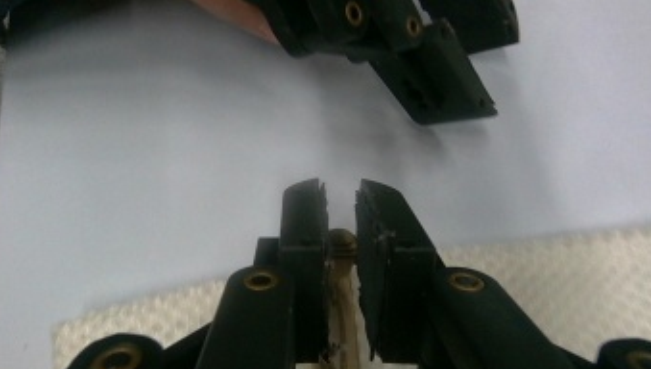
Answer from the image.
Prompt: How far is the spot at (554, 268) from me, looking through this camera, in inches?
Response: 5.4

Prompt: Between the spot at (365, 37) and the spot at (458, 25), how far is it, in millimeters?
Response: 55

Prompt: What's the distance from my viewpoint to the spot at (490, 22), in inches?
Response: 5.5

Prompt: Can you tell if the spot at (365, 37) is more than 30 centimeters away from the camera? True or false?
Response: false

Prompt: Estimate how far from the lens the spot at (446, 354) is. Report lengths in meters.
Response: 0.064

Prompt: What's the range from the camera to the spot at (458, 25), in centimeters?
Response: 14.4

